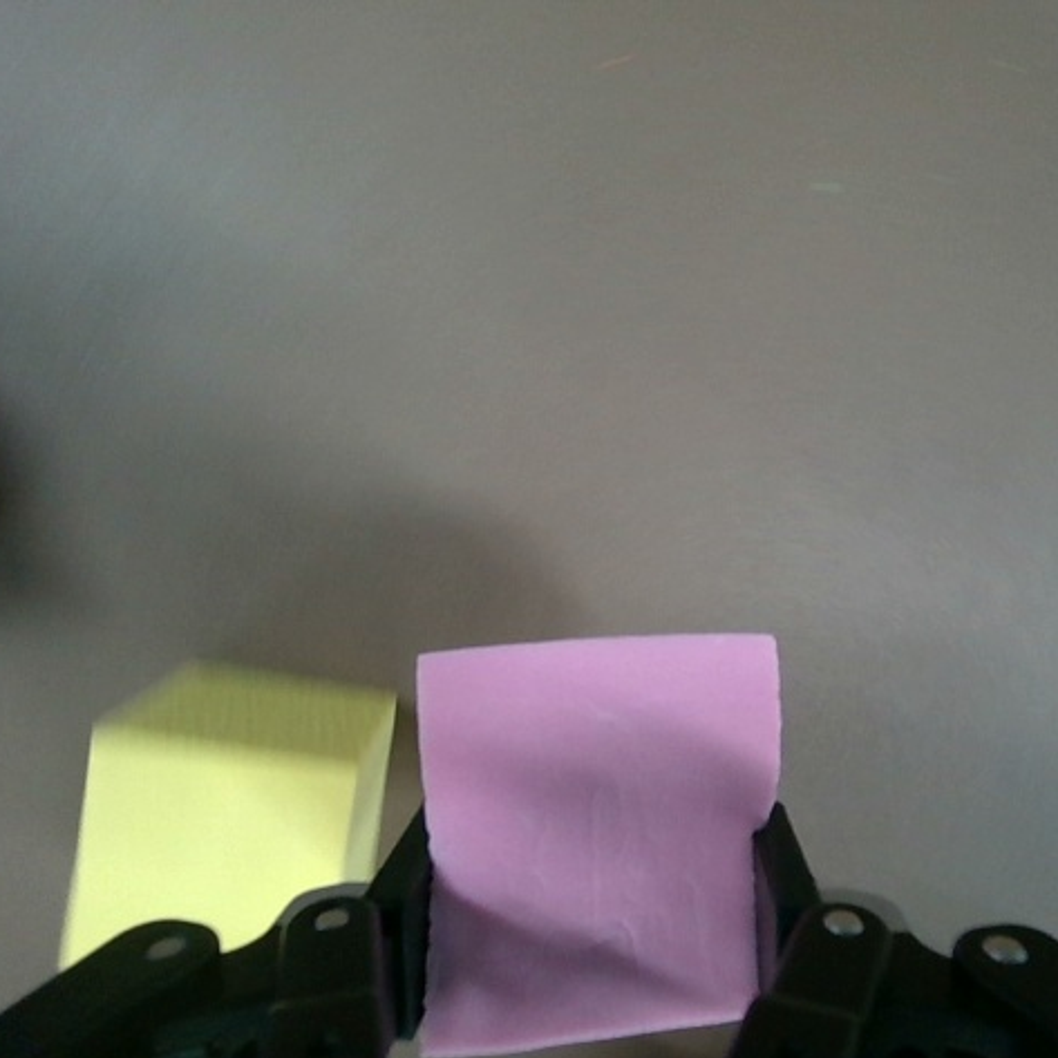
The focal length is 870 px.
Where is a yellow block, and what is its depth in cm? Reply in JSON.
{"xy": [235, 781], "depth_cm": 20.0}
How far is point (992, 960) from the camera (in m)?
0.105
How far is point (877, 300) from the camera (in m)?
0.268
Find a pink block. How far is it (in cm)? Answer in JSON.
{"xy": [598, 772], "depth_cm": 13.8}
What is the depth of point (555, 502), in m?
0.262
